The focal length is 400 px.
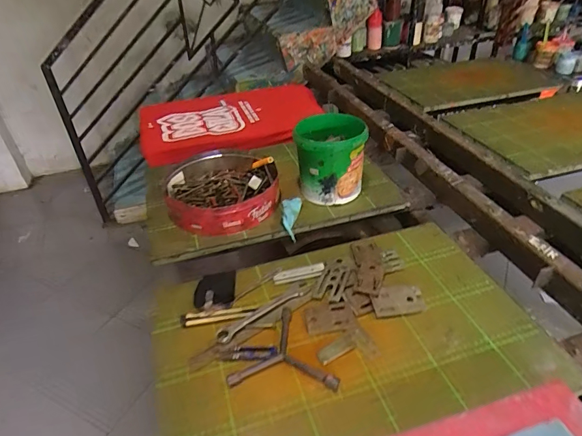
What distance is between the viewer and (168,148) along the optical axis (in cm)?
121.1

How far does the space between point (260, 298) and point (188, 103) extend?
3.158 feet

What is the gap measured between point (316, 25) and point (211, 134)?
4.869ft

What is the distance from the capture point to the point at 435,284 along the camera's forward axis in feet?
2.38

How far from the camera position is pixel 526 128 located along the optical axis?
1214 mm

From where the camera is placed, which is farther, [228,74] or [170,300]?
[228,74]

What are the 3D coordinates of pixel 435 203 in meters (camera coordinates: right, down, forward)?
(0.359, -0.036, 0.998)

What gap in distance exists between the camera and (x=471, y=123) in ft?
4.03

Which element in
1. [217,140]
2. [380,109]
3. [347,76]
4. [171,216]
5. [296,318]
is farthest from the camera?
[347,76]

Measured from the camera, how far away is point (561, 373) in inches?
22.80

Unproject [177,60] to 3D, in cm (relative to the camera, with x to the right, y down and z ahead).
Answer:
(-59.1, -82.2, 209.4)

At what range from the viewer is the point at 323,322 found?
0.66m

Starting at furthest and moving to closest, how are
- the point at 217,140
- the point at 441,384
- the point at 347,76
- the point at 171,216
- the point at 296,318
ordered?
the point at 347,76 > the point at 217,140 > the point at 171,216 > the point at 296,318 > the point at 441,384

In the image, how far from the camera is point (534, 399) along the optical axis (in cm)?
52.6

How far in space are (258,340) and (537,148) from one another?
3.124 feet

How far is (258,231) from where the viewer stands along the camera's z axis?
2.854ft

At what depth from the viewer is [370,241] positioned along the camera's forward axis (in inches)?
32.07

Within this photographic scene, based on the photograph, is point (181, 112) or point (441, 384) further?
point (181, 112)

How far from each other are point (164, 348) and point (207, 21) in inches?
75.23

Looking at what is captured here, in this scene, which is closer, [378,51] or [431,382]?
[431,382]

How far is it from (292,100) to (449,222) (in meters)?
0.68

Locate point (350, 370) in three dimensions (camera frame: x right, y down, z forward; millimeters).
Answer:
(87, 226, 595)

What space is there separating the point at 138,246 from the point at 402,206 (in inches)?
68.36
